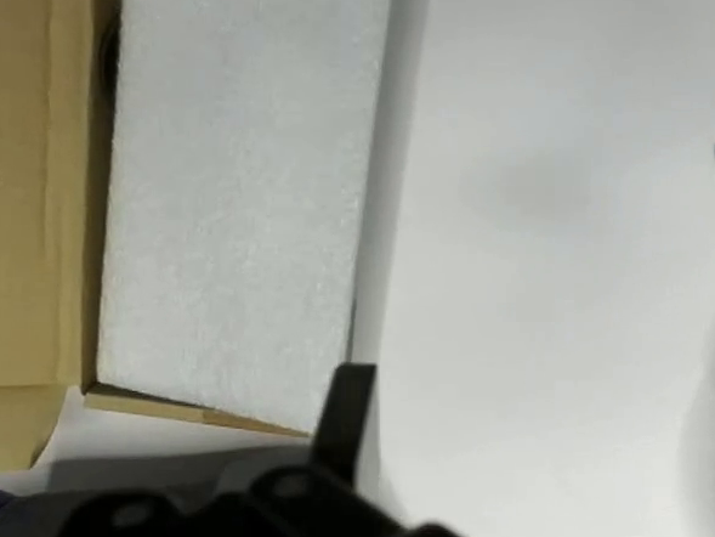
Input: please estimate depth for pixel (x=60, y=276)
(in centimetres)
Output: roughly 42.9 cm
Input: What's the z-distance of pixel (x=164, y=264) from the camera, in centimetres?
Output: roughly 41.1 cm
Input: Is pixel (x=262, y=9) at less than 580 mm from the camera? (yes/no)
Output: yes
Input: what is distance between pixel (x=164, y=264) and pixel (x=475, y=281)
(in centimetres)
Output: roughly 14.8 cm
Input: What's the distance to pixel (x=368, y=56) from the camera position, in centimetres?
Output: roughly 37.8 cm
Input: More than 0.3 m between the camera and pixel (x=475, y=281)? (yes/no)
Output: yes
